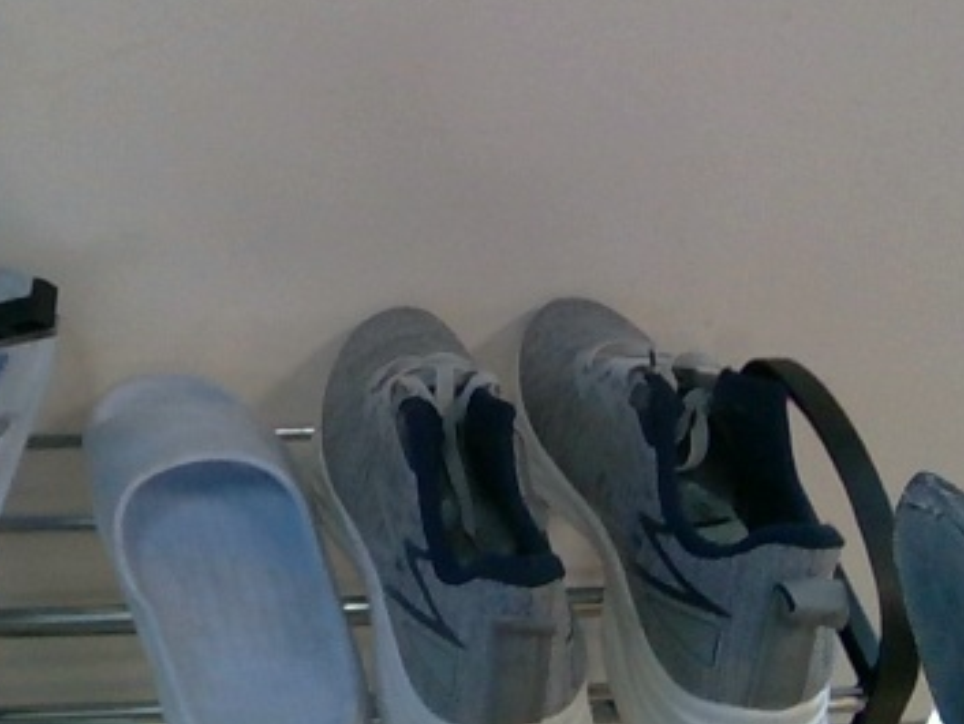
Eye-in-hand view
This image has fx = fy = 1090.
Operator: how do i move the hand so it points straight at the grey knit white-soled sneaker seen at 722,591, left/right and up/down
(A) right 123 mm, then down 229 mm (B) left 123 mm, then down 229 mm (C) left 123 mm, then up 229 mm (D) right 123 mm, then up 229 mm
Robot: A
Operator: Give the depth of the grey knit white-soled sneaker seen at 722,591 relative to the camera.
(A) 815 mm (B) 389 mm
Robot: B
